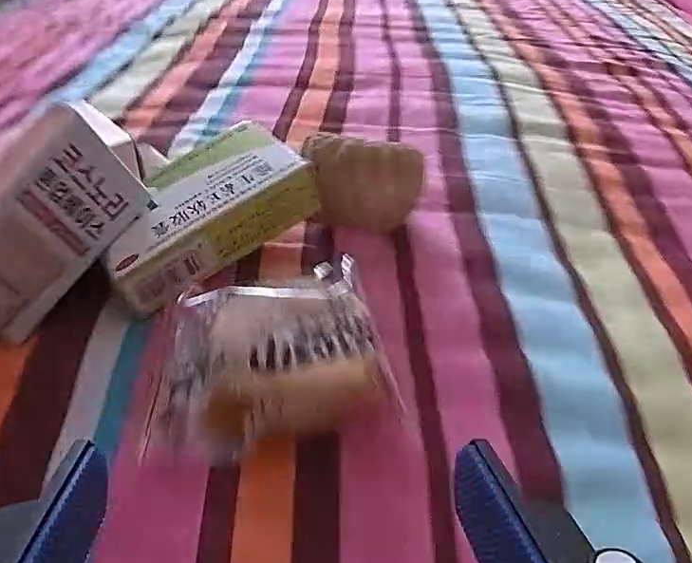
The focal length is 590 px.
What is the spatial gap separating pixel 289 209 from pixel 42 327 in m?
0.106

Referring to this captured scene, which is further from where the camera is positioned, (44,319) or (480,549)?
(44,319)

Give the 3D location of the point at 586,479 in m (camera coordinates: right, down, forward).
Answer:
(0.076, 0.060, 0.163)

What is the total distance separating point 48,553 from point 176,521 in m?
0.077

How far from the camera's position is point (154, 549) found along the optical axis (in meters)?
0.141

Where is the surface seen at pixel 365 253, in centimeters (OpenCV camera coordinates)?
(0.8, -1.2, 24.1)

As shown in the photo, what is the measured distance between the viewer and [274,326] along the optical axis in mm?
176

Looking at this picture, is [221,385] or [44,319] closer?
[221,385]

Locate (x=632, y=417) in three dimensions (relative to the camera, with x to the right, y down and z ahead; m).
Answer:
(0.100, 0.046, 0.181)

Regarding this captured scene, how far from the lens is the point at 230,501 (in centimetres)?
15.4

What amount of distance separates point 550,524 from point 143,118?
32.0 cm

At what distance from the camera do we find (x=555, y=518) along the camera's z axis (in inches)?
3.41

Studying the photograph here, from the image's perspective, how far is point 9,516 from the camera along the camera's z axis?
0.078 metres

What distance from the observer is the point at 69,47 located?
17.40 inches

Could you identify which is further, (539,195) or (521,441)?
(539,195)

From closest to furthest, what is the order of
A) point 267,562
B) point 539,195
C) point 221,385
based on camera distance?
point 267,562, point 221,385, point 539,195

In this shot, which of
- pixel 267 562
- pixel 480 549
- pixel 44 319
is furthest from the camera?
pixel 44 319

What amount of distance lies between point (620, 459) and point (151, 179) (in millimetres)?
202

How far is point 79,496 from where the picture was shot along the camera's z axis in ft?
0.301

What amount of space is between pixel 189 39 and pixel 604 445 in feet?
1.429

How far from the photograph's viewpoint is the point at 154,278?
202mm

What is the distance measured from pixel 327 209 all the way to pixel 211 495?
129 mm

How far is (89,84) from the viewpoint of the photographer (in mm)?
374
